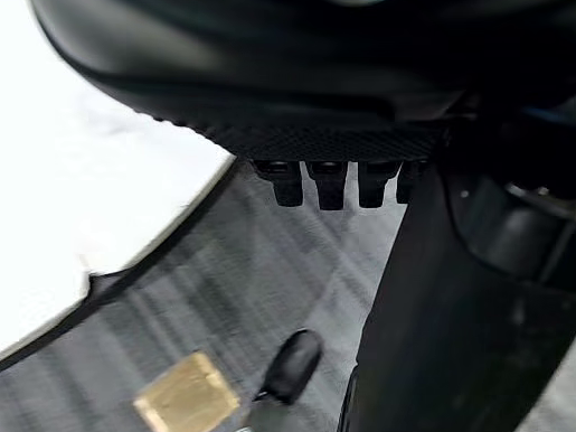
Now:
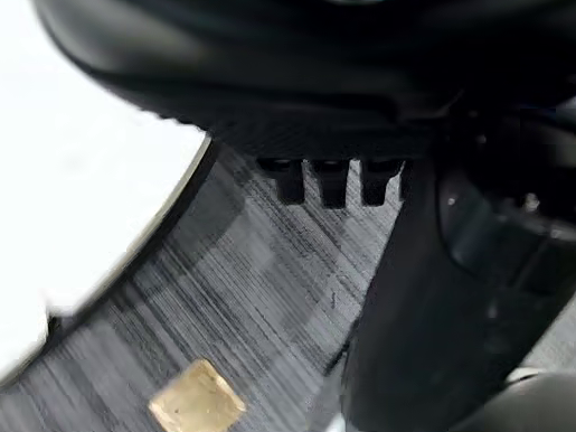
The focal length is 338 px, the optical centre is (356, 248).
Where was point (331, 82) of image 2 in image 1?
on the gripper
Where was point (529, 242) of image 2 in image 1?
on the gripper
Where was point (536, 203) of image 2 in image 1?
on the gripper
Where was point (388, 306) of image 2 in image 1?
on the gripper
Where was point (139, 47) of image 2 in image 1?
on the gripper
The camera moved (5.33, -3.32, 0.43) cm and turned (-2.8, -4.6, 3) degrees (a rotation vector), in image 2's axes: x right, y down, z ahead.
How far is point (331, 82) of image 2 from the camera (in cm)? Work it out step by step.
Match in image 1: it moves with the camera, so can't triangulate
Depth ≈ 5.1 cm
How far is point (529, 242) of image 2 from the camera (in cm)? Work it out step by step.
Match in image 1: it moves with the camera, so can't triangulate
Depth ≈ 4.7 cm
